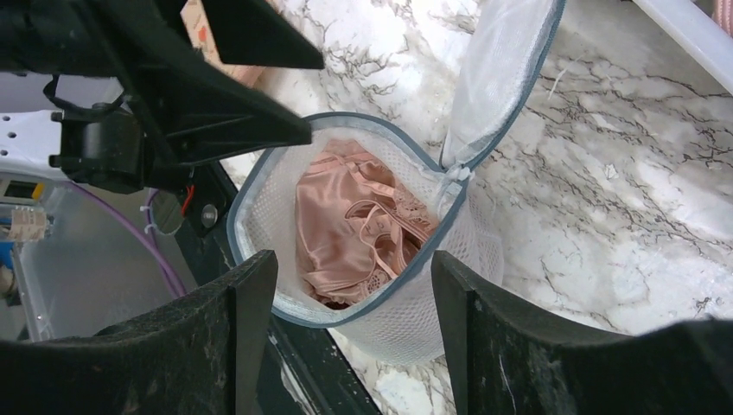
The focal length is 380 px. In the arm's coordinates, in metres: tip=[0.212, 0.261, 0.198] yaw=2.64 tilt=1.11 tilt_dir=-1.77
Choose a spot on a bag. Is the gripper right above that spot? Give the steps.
Bag: at (416, 324)
Going straight down, the gripper lands at: (413, 258)
Gap right in the picture ≈ -0.012 m
Gap up in the picture ≈ -0.040 m
Picture right, in the arm's axes = (cos(yaw), sin(yaw)) = (cos(2.64), sin(2.64)) = (-0.877, 0.481)
Picture up, in the arm's axes = (-sin(yaw), cos(yaw)) = (-0.481, -0.877)
Move = gap right × picture right + gap up × picture up = -0.012 × (-0.877, 0.481) + (-0.040) × (-0.481, -0.877) = (0.030, 0.029) m
Goal = tip + move = (0.212, 0.261) + (0.030, 0.029) = (0.242, 0.290) m
Distance to move = √(0.030² + 0.029²) = 0.042 m
Lined up (within 0.02 m)? 0.042 ≥ 0.02, so no
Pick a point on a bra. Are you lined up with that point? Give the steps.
Bra: at (341, 216)
Going straight down, the gripper lands at: (413, 258)
Gap right in the picture ≈ -0.084 m
Gap up in the picture ≈ 0.035 m
Picture right, in the arm's axes = (cos(yaw), sin(yaw)) = (cos(2.64), sin(2.64)) = (-0.877, 0.481)
Picture up, in the arm's axes = (-sin(yaw), cos(yaw)) = (-0.481, -0.877)
Move = gap right × picture right + gap up × picture up = -0.084 × (-0.877, 0.481) + 0.035 × (-0.481, -0.877) = (0.057, -0.071) m
Goal = tip + move = (0.212, 0.261) + (0.057, -0.071) = (0.269, 0.190) m
Distance to move = √(0.057² + (-0.071)²) = 0.091 m
Lined up (within 0.02 m)? 0.091 ≥ 0.02, so no
